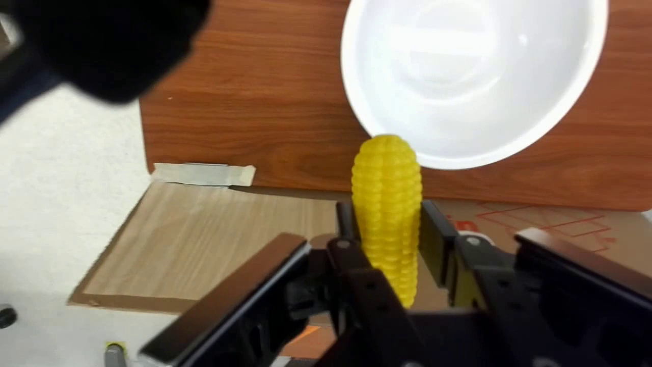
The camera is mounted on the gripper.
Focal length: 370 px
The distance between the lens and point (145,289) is 33.0 cm.
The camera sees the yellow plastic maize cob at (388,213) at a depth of 16.1 cm.
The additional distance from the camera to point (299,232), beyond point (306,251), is 28.0 cm.
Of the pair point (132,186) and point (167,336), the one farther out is point (132,186).
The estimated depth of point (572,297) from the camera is 10.7 cm.
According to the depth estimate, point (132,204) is 140.4 cm from the camera.
